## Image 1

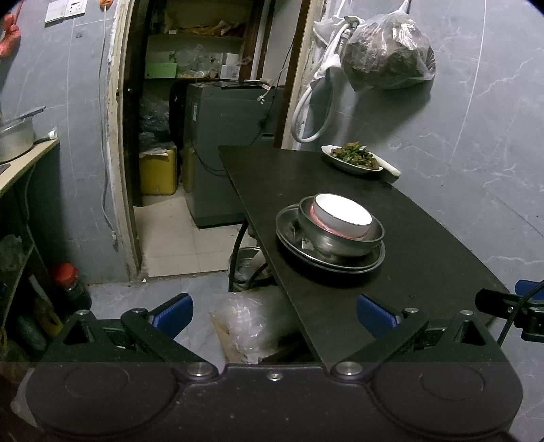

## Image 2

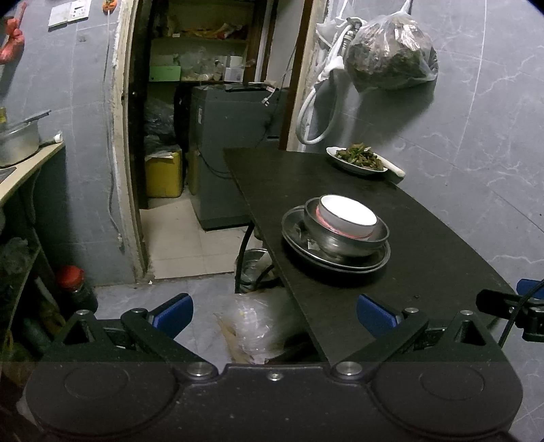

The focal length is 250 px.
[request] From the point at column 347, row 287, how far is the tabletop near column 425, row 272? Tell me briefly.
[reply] approx 17 centimeters
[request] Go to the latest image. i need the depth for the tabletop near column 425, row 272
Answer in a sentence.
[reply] I'd estimate 38 centimeters.
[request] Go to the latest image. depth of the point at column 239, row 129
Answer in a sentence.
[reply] That's 128 centimeters.
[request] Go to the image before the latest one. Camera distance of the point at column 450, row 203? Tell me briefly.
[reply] About 54 centimeters from the camera.
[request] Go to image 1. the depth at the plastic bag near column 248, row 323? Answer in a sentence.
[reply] The plastic bag near column 248, row 323 sits about 70 centimeters away.
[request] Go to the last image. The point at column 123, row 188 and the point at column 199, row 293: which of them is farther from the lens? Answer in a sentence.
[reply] It would be the point at column 199, row 293.
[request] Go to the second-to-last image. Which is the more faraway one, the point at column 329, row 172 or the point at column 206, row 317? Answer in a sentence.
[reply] The point at column 206, row 317 is deeper.
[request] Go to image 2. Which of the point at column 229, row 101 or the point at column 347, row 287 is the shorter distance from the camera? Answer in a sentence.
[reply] The point at column 347, row 287 is closest.
